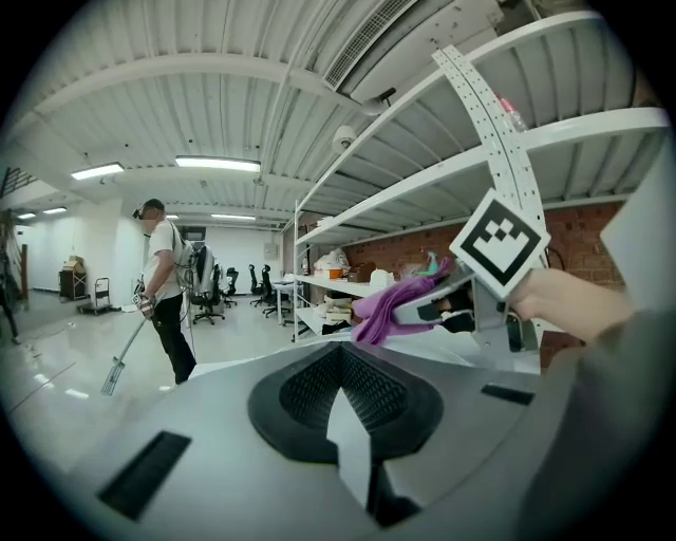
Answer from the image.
What's the depth to the cloth at [386, 308], in meters?
0.21m
What's the depth to pixel [222, 171], in meters?
2.26m
What's the depth to pixel [237, 172], in meters?
2.39m
What's the depth to pixel [437, 279], in meters?
0.19m
What's the depth to pixel [419, 249], in meters?
1.18m
What's the depth to pixel [284, 317], in meters?
3.26m
